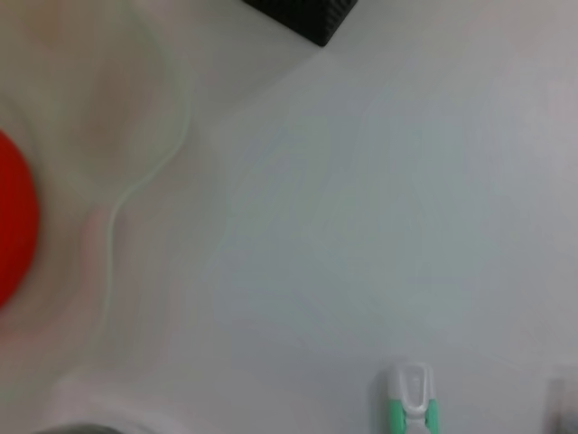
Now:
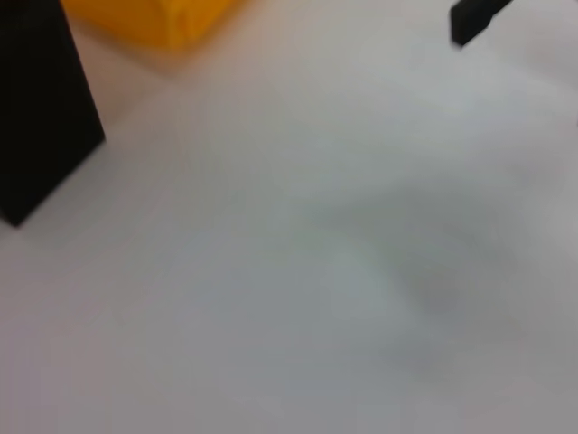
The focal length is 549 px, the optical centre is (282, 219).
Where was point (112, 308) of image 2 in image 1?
[456, 148]
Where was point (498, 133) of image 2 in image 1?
out of view
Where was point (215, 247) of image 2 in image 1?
[572, 74]
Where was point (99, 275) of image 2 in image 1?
[433, 108]
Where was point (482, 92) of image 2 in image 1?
out of view
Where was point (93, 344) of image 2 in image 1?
[441, 190]
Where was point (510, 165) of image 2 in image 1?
out of view
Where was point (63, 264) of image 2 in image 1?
[387, 95]
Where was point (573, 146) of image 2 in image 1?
out of view
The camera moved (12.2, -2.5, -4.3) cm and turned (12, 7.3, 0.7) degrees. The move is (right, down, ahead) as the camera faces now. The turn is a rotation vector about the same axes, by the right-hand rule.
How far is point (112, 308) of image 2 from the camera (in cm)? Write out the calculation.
Match in image 1: (456, 148)
Lens distortion: small
Corrected for the turn = (456, 148) rotated by (-12, -7.3, -0.7) degrees = (381, 262)
Shift in x = 381 − 112 = 269 px
Pixels from centre = 381 − 282 = 99 px
Depth = (focal length × move right − pixels from centre × move ahead) ÷ shift = (549 × 12.2 − 99 × (-4.3)) ÷ 269 = (6697.8 − (-425.7)) ÷ 269 = 7123.5 ÷ 269 = 26.5 cm
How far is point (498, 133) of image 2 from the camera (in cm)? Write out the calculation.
Match in image 1: out of view, so can't triangulate
Estimated depth ≈ 34.3 cm
